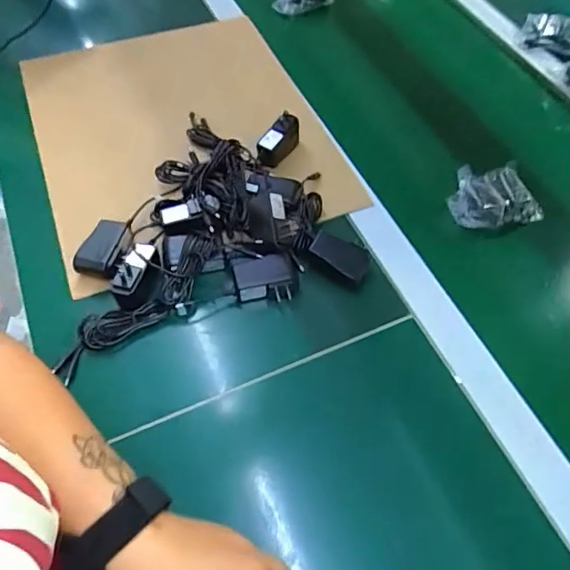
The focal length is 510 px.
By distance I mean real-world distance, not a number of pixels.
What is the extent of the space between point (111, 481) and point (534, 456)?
401mm

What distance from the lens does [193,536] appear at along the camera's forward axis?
12.19 inches

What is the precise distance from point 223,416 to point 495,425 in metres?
0.32

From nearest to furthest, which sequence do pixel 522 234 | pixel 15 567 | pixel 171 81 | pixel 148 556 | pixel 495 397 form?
pixel 15 567 → pixel 148 556 → pixel 495 397 → pixel 171 81 → pixel 522 234

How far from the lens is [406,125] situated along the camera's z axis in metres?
1.39

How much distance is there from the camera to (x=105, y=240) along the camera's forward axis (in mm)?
608

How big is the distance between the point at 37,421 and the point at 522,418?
44.5 centimetres

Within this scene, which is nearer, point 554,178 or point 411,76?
point 554,178

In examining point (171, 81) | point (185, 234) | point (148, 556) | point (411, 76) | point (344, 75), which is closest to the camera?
point (148, 556)

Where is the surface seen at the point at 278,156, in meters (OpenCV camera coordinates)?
(-0.008, -0.175, 0.695)

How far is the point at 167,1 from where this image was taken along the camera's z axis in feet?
3.62

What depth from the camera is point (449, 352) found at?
0.55m

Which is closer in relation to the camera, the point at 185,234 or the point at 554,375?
the point at 185,234

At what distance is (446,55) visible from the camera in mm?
1055

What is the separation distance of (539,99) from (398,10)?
0.44m

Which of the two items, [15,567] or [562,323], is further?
[562,323]

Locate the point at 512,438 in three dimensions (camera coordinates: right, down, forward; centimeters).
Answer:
(22.9, 15.4, 50.7)

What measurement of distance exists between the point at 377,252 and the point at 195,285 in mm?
222

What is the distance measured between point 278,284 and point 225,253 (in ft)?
0.27

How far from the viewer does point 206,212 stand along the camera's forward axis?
59.7cm

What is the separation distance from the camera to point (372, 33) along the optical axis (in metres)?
1.17

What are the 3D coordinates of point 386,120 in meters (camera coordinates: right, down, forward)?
(0.285, -0.463, 1.420)

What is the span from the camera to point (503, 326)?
1.08m
